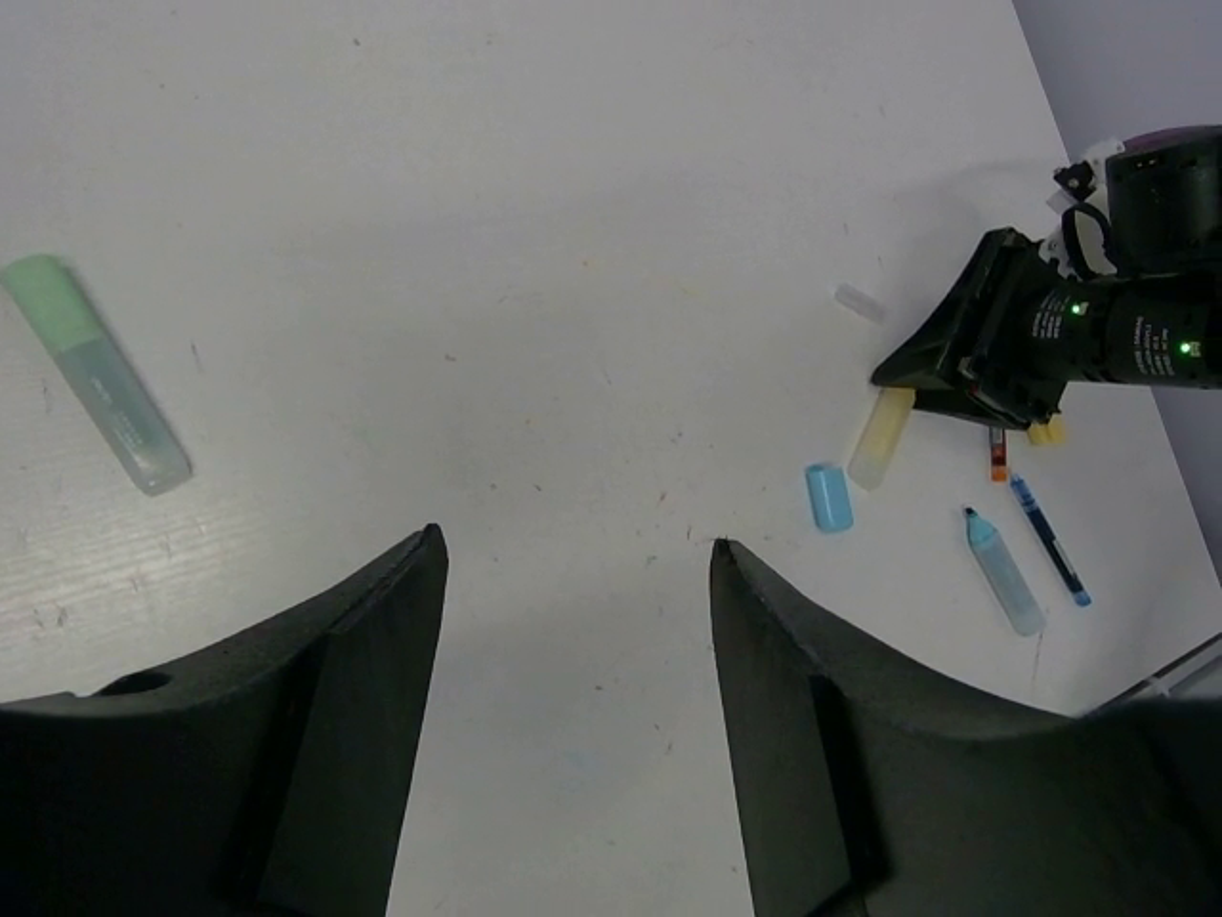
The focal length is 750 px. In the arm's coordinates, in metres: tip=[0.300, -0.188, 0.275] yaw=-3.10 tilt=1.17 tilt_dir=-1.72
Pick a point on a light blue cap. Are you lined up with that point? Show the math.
Light blue cap: pixel (825, 478)
Going straight down, the gripper lands at: (397, 610)
Gap right in the image ≈ 0.262 m
Gap up in the image ≈ 0.091 m
Image right, in the arm's axes = (cos(yaw), sin(yaw)) = (cos(-3.10), sin(-3.10)) = (-0.999, -0.042)
Image up, in the arm's axes = (-sin(yaw), cos(yaw)) = (0.042, -0.999)
Move = gap right × image right + gap up × image up = 0.262 × (-0.999, -0.042) + 0.091 × (0.042, -0.999) = (-0.258, -0.102) m
Goal = tip + move = (0.300, -0.188) + (-0.258, -0.102) = (0.042, -0.290) m
Length of the move = √((-0.258)² + (-0.102)²) = 0.277 m
Lined up (within 0.02 m)? 0.277 ≥ 0.02, so no
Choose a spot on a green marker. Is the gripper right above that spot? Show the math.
Green marker: pixel (41, 285)
Going straight down, the gripper lands at: (397, 610)
Gap right in the image ≈ -0.170 m
Gap up in the image ≈ 0.137 m
Image right, in the arm's axes = (cos(yaw), sin(yaw)) = (cos(-3.10), sin(-3.10)) = (-0.999, -0.042)
Image up, in the arm's axes = (-sin(yaw), cos(yaw)) = (0.042, -0.999)
Move = gap right × image right + gap up × image up = -0.170 × (-0.999, -0.042) + 0.137 × (0.042, -0.999) = (0.176, -0.130) m
Goal = tip + move = (0.300, -0.188) + (0.176, -0.130) = (0.476, -0.318) m
Length of the move = √(0.176² + (-0.130)²) = 0.219 m
Lined up (within 0.02 m)? 0.219 ≥ 0.02, so no
